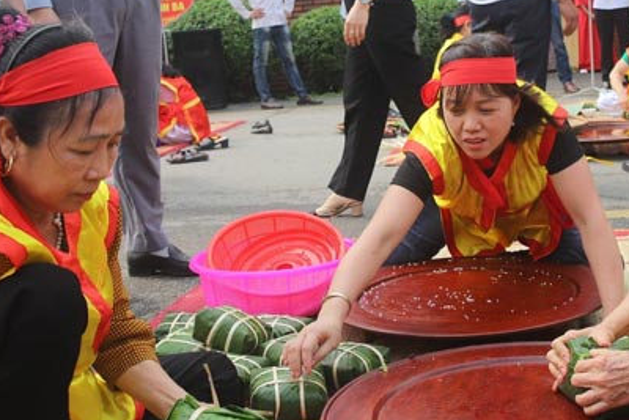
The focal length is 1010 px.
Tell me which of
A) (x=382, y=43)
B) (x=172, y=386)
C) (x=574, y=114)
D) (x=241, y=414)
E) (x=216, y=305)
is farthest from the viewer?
(x=574, y=114)

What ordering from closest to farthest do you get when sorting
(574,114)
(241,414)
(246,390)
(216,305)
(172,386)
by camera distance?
(241,414), (172,386), (246,390), (216,305), (574,114)

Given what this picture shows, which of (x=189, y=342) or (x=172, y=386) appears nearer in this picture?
(x=172, y=386)

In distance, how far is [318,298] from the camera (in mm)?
3266

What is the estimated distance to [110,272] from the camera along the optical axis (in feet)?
7.04

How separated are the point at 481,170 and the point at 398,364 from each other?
0.80 metres

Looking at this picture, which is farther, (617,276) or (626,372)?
(617,276)

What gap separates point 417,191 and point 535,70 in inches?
72.3

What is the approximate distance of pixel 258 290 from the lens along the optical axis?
3.17 m

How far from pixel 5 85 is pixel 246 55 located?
33.4 feet

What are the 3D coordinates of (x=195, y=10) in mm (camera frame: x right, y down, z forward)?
(-1433, -2434, 12391)

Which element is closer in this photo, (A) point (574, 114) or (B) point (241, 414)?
(B) point (241, 414)

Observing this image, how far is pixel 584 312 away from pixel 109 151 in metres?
1.43

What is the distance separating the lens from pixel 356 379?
2.30 metres

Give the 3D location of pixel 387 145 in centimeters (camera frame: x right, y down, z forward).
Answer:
(56, -49, 762)

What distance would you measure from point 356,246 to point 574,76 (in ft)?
31.3

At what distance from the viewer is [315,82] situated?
12.2 metres

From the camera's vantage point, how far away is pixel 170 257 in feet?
12.9

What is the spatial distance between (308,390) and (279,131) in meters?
6.61

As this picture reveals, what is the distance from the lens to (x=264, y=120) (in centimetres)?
938

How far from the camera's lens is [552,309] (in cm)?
273

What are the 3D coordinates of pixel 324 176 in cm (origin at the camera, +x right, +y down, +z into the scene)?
(7, -21, 636)

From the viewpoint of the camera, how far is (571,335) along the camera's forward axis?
215 cm
